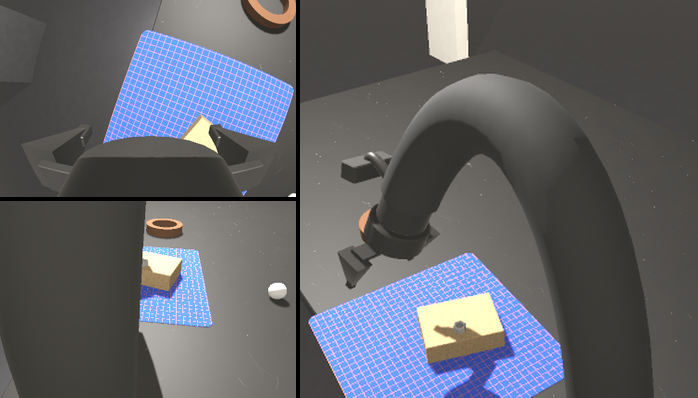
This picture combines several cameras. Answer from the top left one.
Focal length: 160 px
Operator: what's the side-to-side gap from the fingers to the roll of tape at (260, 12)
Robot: Right 179 mm
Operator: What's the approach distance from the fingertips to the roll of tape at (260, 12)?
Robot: 114 mm
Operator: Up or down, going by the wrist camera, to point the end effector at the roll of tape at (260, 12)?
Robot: Up
